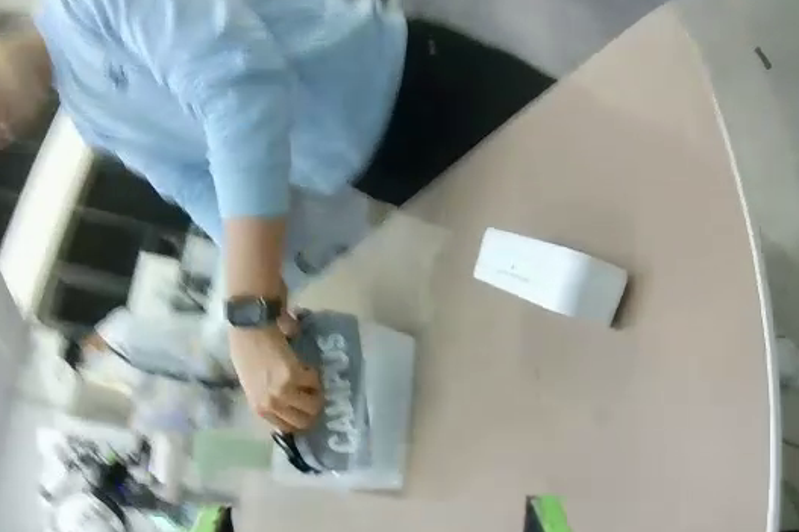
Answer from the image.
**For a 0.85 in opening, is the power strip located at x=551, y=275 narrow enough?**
No

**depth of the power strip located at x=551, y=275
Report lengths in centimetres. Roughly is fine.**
About 39 cm

